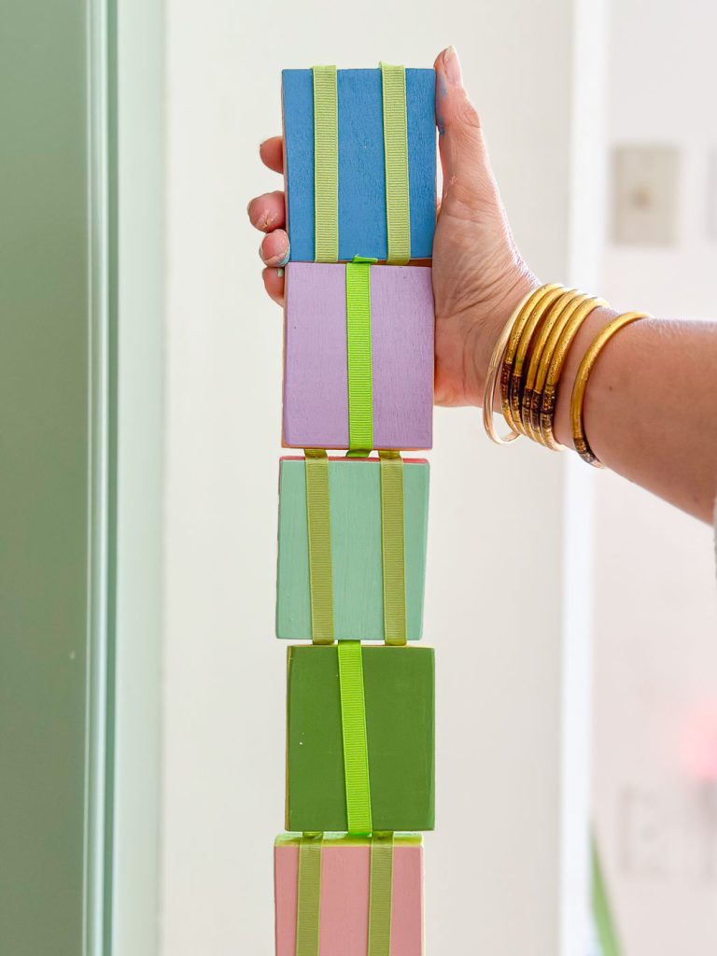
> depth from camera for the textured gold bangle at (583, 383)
24.6 inches
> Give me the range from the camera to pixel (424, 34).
31.5 inches
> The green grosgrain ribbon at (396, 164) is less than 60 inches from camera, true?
yes
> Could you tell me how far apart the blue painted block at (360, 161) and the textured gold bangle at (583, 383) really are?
5.7 inches
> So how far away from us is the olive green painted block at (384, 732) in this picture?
24.9 inches
